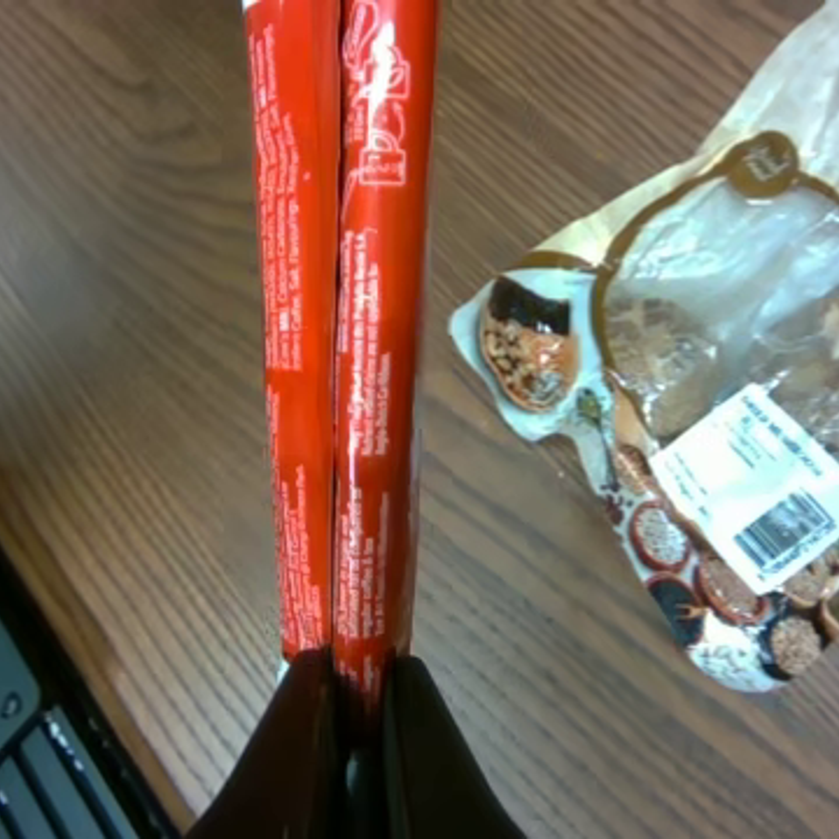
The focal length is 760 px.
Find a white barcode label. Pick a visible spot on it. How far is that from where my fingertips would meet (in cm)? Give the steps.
Where the fingertips would meet: at (369, 693), depth ~ 9.5 cm
White barcode label: at (746, 474), depth ~ 21.1 cm
Ahead = object depth - fingertip depth = 21.1 - 9.5 = 11.6 cm
Right of the fingertips ~ 10.6 cm
Down from the fingertips ~ -1.8 cm
Total distance = sqrt(ahead**2 + right**2 + down**2) = sqrt(11.6**2 + 10.6**2 + (-1.8)**2) = 15.8 cm
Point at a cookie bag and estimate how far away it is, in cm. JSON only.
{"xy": [814, 322], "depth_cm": 21.8}
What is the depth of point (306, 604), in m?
0.088
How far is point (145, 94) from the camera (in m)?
0.360
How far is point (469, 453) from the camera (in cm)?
27.5
